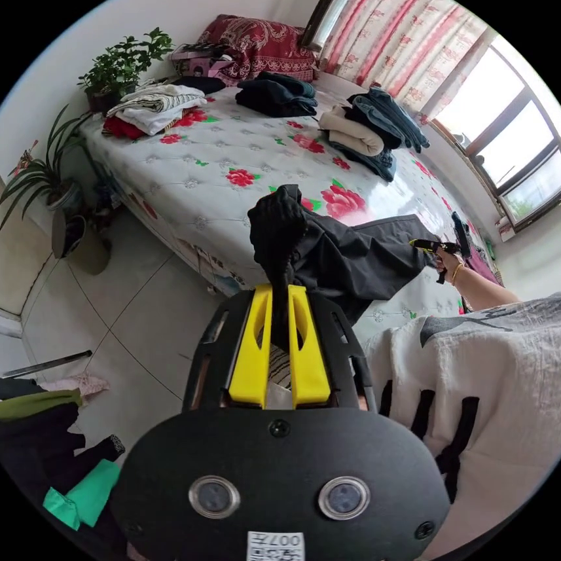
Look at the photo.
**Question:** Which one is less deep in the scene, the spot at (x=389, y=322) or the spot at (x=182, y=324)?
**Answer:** spot at (x=389, y=322)

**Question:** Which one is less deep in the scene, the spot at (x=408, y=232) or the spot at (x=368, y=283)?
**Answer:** spot at (x=368, y=283)

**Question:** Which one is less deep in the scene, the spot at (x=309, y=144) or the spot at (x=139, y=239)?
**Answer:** spot at (x=309, y=144)

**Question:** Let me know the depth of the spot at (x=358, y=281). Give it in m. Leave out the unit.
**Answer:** 0.42

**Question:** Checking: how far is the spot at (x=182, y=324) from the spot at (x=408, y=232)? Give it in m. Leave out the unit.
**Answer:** 1.26

